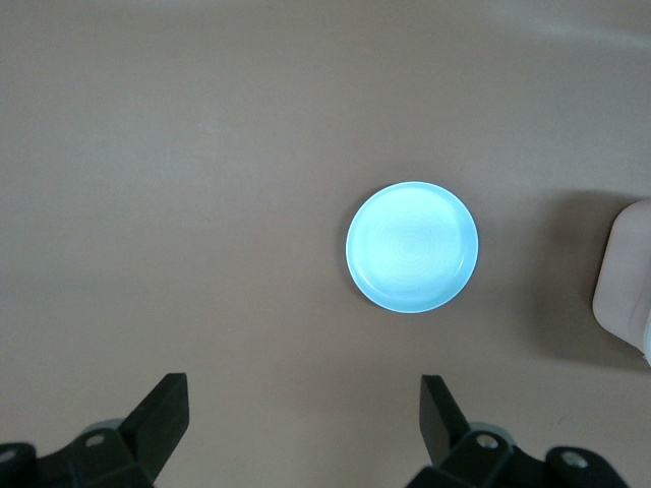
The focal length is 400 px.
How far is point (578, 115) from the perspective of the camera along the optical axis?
54.4cm

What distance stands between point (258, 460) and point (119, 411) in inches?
8.92

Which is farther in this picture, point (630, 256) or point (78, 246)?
point (78, 246)

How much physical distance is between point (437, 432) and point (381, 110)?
0.484m

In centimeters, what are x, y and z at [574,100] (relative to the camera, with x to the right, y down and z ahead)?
(34.0, -20.5, 54.1)

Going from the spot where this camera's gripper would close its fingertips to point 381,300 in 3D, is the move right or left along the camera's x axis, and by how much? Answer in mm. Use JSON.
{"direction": "right", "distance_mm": 87}

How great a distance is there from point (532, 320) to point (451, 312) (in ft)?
0.406

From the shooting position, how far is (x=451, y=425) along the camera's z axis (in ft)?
0.379

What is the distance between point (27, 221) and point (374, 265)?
498 mm

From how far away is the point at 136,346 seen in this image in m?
0.584

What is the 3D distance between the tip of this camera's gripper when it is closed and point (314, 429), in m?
0.492

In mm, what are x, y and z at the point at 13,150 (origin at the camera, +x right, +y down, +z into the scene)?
(-437, -135, 542)

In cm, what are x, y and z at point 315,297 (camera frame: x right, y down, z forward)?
(-1.9, 7.1, 57.6)

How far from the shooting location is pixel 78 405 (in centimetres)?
59.6

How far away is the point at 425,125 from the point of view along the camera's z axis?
544mm

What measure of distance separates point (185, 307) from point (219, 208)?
0.505 feet

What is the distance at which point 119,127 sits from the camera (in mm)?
539

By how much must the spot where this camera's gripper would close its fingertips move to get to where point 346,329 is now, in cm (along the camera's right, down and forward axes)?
(3.6, 5.8, 41.9)

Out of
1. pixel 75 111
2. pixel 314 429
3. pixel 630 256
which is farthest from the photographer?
pixel 314 429

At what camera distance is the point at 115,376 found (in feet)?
1.936

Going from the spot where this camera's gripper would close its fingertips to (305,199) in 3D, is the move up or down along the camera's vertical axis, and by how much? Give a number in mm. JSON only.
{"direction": "up", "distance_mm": 131}

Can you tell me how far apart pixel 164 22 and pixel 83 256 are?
34.3 centimetres

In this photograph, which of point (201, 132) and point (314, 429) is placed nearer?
point (201, 132)

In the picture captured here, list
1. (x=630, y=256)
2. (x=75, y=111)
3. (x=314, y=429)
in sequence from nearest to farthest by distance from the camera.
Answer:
(x=630, y=256), (x=75, y=111), (x=314, y=429)

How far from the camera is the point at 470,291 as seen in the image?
578 mm

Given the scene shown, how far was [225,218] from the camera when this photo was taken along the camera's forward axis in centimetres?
55.9

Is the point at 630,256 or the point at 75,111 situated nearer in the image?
the point at 630,256
